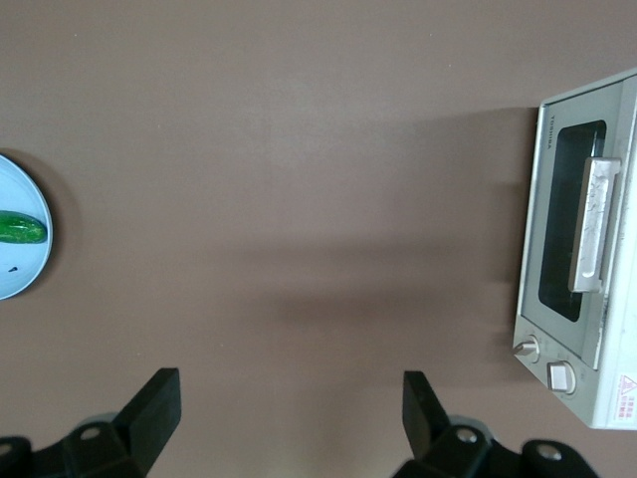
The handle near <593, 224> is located 36.0cm from the end effector's fingertips.
